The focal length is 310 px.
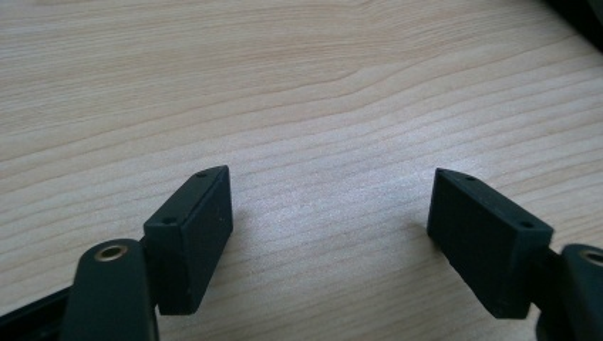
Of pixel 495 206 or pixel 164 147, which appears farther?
pixel 164 147

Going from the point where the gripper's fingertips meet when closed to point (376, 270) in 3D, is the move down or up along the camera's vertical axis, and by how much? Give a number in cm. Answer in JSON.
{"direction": "down", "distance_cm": 2.7}

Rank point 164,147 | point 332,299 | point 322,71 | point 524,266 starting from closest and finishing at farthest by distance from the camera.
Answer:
1. point 524,266
2. point 332,299
3. point 164,147
4. point 322,71

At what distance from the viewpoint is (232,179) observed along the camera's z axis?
12.1cm

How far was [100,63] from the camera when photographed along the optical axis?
0.148 meters

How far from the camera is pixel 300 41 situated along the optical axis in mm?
157

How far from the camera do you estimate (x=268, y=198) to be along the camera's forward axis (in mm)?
117

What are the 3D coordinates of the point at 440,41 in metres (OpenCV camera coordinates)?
(0.072, -0.067, 0.160)

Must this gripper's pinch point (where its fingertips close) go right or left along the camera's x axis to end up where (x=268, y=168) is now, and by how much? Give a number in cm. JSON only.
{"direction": "left", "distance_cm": 2.3}

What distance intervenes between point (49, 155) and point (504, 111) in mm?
196

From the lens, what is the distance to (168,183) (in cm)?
12.0

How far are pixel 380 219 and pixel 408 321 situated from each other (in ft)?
0.114

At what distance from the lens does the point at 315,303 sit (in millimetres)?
100

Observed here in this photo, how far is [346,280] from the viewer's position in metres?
0.104

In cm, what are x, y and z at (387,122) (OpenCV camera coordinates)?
(3.7, -2.1, 13.5)

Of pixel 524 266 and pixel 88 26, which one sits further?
pixel 88 26

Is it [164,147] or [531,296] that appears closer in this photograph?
[531,296]

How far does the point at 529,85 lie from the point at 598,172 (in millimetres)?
48

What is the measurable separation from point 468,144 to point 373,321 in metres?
0.083

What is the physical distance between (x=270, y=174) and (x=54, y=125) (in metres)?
0.097

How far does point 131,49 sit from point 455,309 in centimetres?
18.0

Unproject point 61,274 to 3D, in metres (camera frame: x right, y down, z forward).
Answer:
(-0.081, 0.035, 0.103)

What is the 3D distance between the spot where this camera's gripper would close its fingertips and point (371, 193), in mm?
18

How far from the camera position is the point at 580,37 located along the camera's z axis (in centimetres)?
16.3

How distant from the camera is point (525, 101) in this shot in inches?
5.56

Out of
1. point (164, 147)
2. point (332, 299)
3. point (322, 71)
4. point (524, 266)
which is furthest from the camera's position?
point (322, 71)

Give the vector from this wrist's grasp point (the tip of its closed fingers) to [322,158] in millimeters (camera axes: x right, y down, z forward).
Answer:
(-1, -12, 12)
